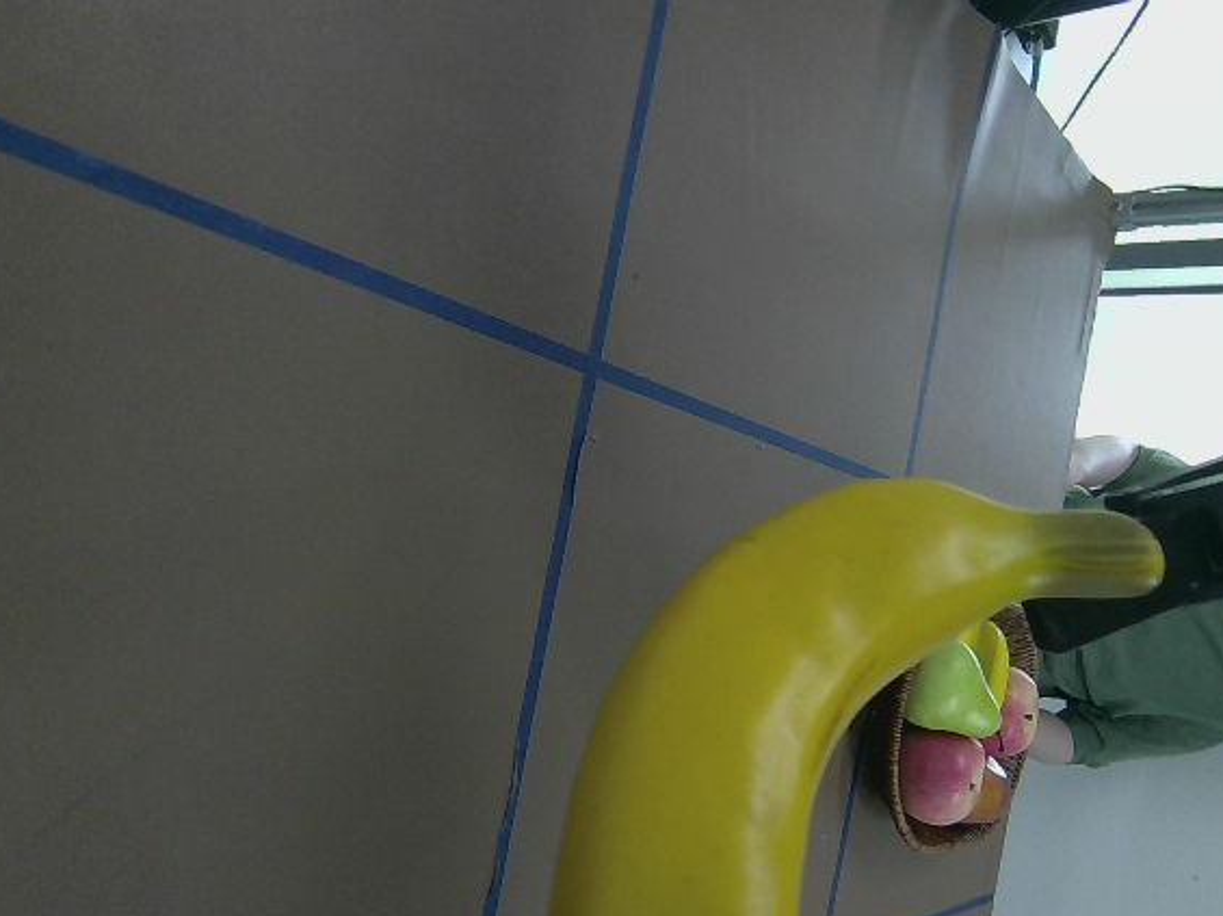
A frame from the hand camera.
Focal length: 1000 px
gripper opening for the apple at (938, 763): 6.8 centimeters
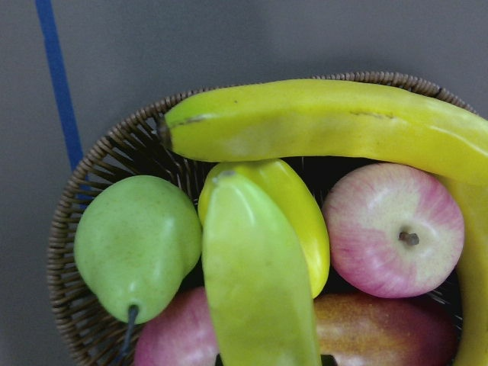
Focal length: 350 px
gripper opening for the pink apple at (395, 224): 7.6 centimeters
